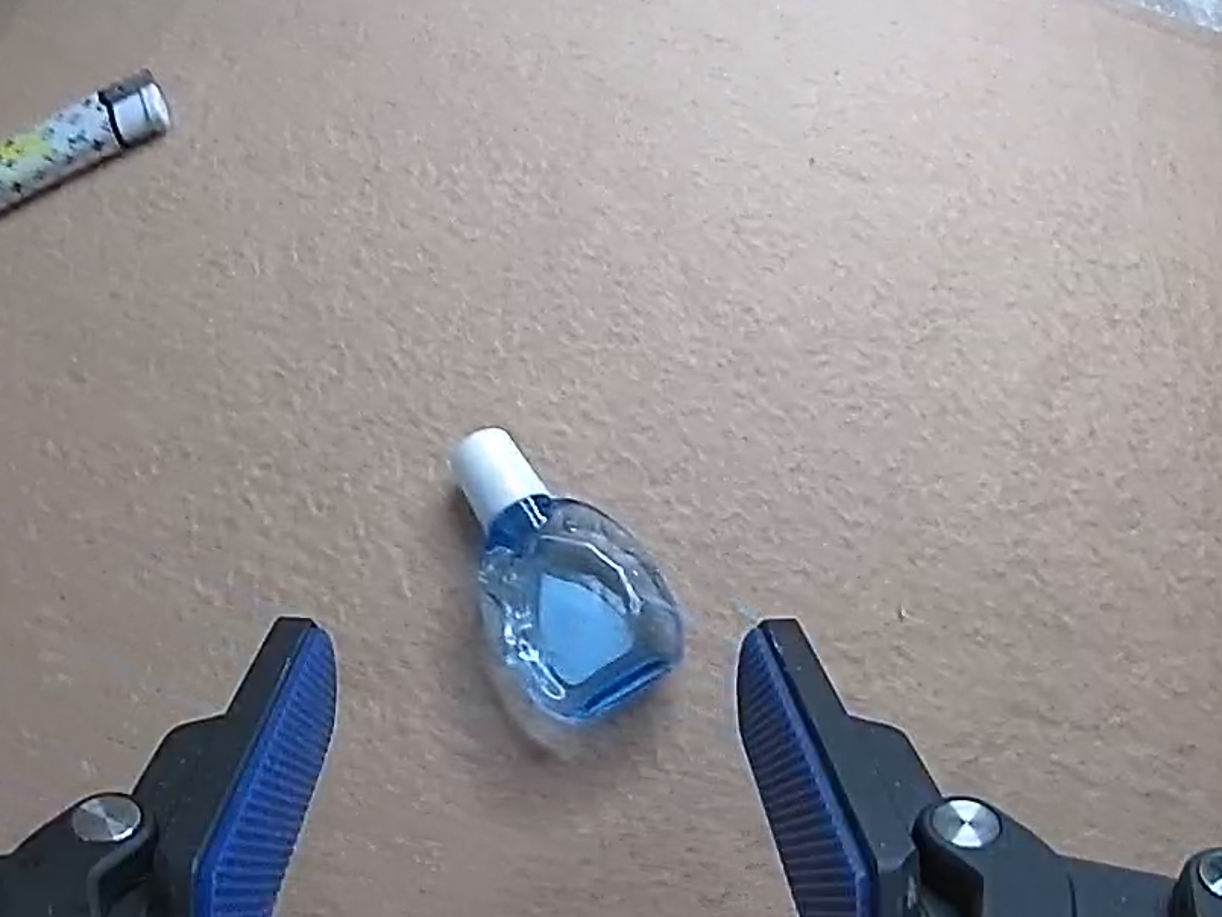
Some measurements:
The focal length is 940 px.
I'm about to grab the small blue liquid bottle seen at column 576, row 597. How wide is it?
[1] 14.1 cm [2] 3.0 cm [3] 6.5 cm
2

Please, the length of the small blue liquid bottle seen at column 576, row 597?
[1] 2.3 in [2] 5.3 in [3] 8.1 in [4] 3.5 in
1

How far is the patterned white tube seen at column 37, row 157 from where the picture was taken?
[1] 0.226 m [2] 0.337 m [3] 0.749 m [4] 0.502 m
1

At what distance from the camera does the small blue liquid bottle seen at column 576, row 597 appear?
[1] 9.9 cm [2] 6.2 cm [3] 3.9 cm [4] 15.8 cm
4

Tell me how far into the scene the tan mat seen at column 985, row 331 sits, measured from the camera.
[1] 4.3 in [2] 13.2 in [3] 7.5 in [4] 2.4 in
3

